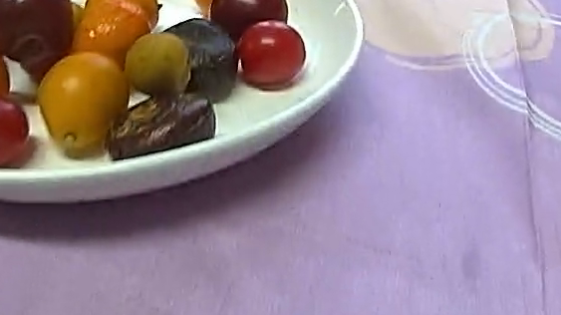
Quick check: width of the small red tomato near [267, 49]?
31 millimeters
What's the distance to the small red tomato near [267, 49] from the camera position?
266 millimeters
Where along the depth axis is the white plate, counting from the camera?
190 millimeters
